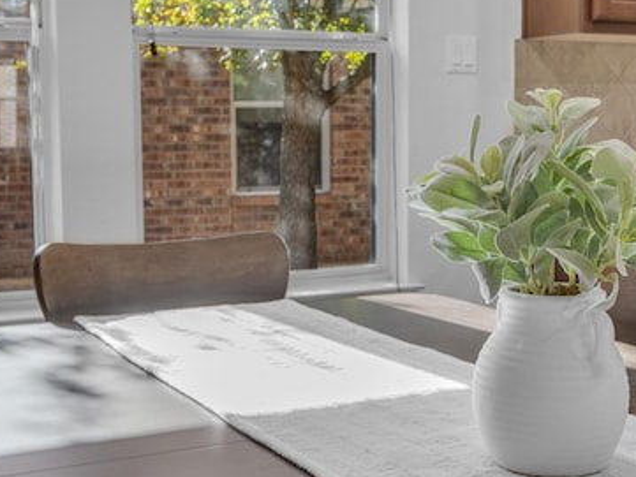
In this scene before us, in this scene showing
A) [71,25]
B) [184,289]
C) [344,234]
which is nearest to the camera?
[184,289]

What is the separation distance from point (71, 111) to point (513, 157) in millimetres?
1978

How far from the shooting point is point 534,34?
3.35 meters

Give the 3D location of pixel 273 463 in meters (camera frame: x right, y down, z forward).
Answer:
(-0.04, 0.20, 0.92)

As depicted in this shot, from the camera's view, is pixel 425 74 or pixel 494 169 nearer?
pixel 494 169

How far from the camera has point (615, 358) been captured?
34.7 inches

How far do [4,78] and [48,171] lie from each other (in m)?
0.26

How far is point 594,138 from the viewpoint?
3.63m

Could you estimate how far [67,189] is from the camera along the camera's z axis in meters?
2.66

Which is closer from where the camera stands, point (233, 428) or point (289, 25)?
point (233, 428)

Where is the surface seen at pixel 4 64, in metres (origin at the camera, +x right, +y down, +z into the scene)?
(-0.79, -0.44, 2.65)

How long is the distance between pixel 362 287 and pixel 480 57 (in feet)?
2.61

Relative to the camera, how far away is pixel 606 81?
361 cm

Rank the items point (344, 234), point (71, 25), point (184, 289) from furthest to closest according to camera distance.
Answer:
1. point (344, 234)
2. point (71, 25)
3. point (184, 289)

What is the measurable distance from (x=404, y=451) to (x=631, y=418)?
0.83 feet

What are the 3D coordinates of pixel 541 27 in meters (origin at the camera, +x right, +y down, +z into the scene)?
(0.72, -0.68, 3.31)

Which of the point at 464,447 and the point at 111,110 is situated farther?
the point at 111,110

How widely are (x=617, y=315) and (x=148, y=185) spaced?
157cm

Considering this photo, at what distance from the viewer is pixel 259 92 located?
296 centimetres

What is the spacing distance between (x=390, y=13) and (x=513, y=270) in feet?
7.54

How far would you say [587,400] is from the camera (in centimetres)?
85

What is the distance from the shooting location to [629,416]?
1037mm

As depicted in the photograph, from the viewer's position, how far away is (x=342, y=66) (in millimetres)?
3068
